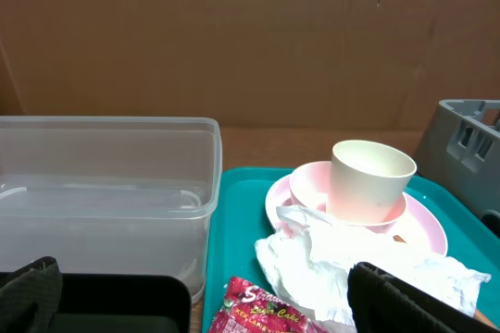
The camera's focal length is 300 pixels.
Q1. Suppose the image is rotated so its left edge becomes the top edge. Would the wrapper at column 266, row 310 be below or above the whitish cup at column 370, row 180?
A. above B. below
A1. A.

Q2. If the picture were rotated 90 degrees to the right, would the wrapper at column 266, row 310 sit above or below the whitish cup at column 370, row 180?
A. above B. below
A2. A.

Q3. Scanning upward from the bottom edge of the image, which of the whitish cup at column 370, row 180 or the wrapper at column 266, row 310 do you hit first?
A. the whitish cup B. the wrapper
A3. B.

